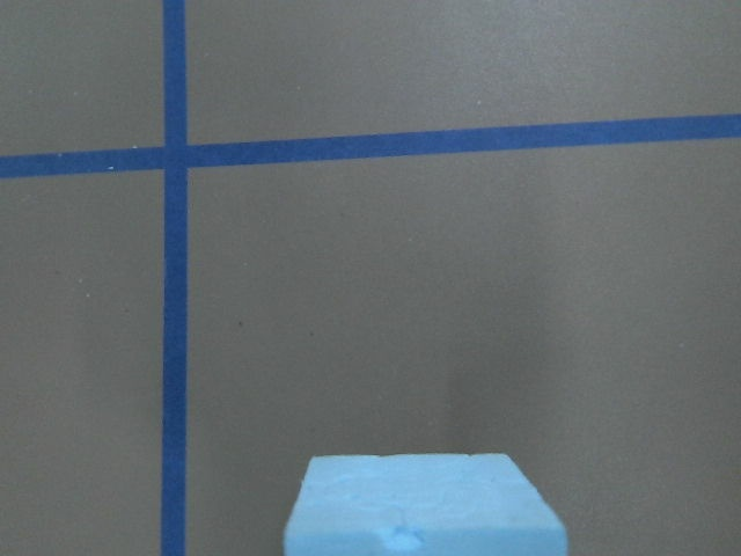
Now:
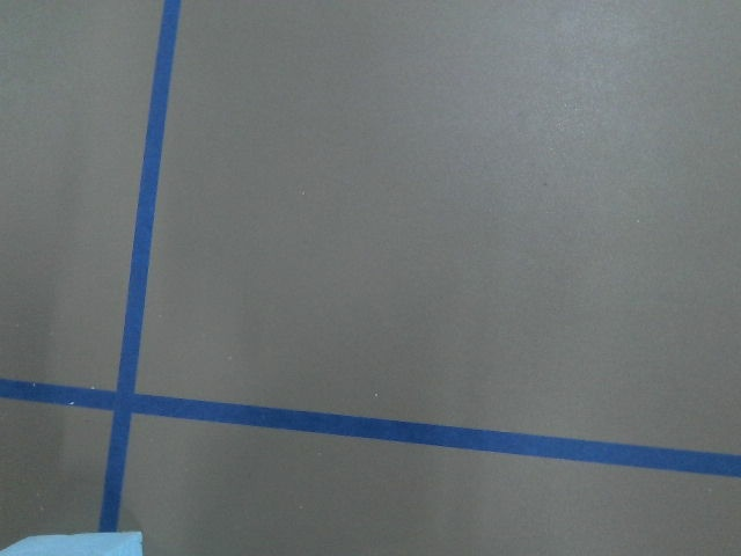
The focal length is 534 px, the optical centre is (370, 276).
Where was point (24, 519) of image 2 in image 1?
[69, 311]
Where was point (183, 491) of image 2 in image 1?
[262, 246]
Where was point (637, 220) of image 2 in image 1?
out of view
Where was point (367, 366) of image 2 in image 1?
[460, 73]
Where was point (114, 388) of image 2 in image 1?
[161, 143]
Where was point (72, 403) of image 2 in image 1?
[111, 168]
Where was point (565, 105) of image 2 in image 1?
out of view
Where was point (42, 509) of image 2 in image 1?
[89, 295]
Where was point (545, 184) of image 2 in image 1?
out of view
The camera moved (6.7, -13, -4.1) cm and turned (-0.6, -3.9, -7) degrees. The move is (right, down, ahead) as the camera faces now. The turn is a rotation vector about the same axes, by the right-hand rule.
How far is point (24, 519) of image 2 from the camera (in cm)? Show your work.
Same point in image 1: (69, 311)
Lens distortion: small
Corrected for the turn = (69, 311) rotated by (0.6, 3.9, 7) degrees = (114, 271)
Shift in y = 271 - 519 = -248 px
Pixels from centre = 271 - 276 = -5 px
Depth = (focal length * move down - pixels from centre * move ahead) / shift = (534 * (-13) - (-5) * (-4.1)) / (-248) = (-6942 - 20.5) / (-248) = -6962.5 / (-248) = 28.1 cm
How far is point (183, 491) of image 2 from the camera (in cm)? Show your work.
Same point in image 1: (262, 246)
Lens distortion: small
Corrected for the turn = (262, 246) rotated by (0.6, 3.9, 7) degrees = (304, 230)
Shift in y = 230 - 491 = -261 px
Pixels from centre = 230 - 276 = -46 px
Depth = (focal length * move down - pixels from centre * move ahead) / shift = (534 * (-13) - (-46) * (-4.1)) / (-261) = (-6942 - 188.6) / (-261) = -7130.6 / (-261) = 27.3 cm
